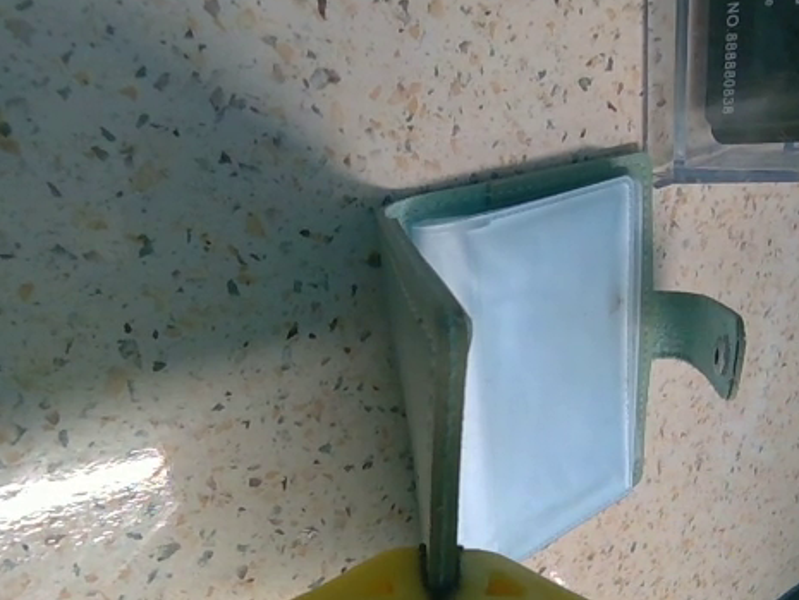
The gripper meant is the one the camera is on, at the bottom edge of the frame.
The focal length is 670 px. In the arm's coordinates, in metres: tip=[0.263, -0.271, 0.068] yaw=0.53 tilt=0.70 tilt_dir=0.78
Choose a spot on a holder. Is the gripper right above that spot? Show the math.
Holder: pixel (545, 363)
Where the gripper would land: (266, 447)
Error right in the picture ≈ 0.073 m
Error up in the picture ≈ 0.004 m
Picture right, in the arm's axes = (cos(yaw), sin(yaw)) = (cos(0.53), sin(0.53)) = (0.863, 0.506)
Picture up, in the arm's axes = (-sin(yaw), cos(yaw)) = (-0.506, 0.863)
Move = error right × picture right + error up × picture up = 0.073 × (0.863, 0.506) + 0.004 × (-0.506, 0.863) = (0.061, 0.040) m
New position = tip + move = (0.263, -0.271) + (0.061, 0.040) = (0.324, -0.231) m
Length of the move = √(0.061² + 0.040²) = 0.073 m
Lined up (within 0.02 m)? 0.073 ≥ 0.02, so no
